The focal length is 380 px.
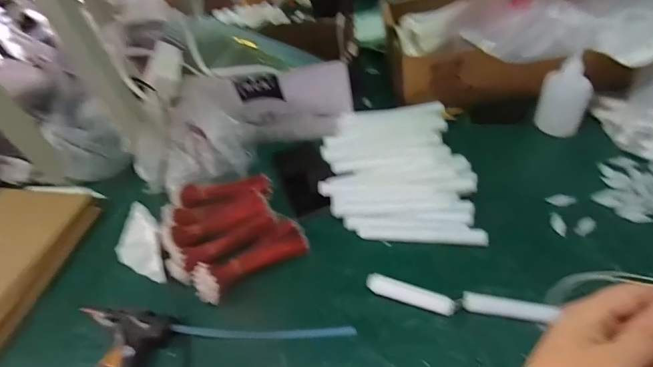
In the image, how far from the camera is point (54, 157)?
61.7cm

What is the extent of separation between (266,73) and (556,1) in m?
0.40

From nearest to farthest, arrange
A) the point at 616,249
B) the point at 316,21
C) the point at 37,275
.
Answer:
the point at 616,249
the point at 37,275
the point at 316,21

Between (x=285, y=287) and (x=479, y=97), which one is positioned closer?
(x=285, y=287)

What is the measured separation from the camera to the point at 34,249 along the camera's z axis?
0.53m

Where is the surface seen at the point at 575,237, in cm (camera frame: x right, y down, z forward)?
(28.7, 6.3, 43.3)

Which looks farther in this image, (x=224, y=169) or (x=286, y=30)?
(x=286, y=30)

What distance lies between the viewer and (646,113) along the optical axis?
0.50m

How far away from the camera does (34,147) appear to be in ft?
1.95

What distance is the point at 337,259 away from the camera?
0.46 metres

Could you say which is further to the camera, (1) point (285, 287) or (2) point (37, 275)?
(2) point (37, 275)

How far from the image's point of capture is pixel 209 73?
54.6cm

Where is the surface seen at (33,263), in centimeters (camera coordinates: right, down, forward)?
(-40.8, 11.1, 52.2)

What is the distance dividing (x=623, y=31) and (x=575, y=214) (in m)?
0.24

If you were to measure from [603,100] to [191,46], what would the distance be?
61.0 centimetres

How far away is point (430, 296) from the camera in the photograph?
1.325ft

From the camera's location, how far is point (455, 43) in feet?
1.98

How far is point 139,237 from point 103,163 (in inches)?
8.71

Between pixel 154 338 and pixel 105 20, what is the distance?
0.64 meters

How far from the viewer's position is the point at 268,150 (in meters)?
0.64

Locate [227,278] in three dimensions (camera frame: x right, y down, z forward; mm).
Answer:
(-119, 114, 449)

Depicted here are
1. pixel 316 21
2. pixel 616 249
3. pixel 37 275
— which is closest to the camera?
pixel 616 249

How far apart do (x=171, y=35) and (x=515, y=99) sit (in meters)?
0.60
